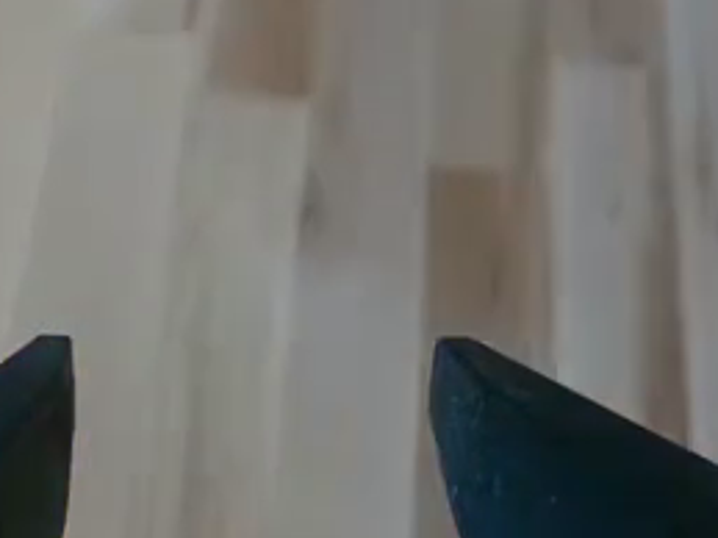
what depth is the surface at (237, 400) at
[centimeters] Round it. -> Approximately 29 cm
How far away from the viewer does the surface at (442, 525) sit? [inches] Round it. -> Approximately 12 in
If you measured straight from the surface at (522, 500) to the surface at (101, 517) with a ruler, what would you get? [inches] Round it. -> Approximately 8 in
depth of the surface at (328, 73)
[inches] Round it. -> Approximately 13 in
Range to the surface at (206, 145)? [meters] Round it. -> Approximately 0.32 m
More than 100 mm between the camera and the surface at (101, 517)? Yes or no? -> Yes
